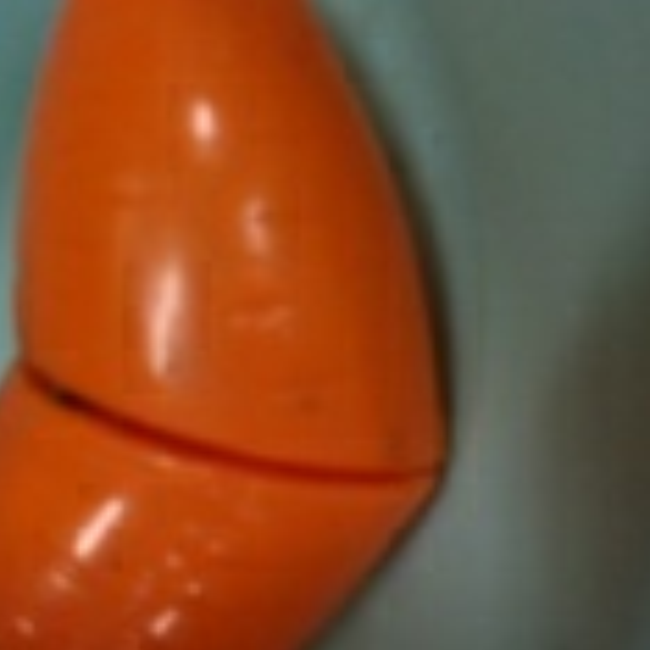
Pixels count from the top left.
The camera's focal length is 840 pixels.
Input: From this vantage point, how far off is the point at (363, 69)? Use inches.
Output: 3.0 inches.
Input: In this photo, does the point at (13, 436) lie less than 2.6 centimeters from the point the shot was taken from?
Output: Nope.
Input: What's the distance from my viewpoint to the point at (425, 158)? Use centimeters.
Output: 7.2 centimeters.
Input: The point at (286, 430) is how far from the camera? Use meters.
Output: 0.057 meters.
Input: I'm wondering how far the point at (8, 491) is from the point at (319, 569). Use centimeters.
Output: 2.3 centimeters.
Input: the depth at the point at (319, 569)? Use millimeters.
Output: 61 millimeters.
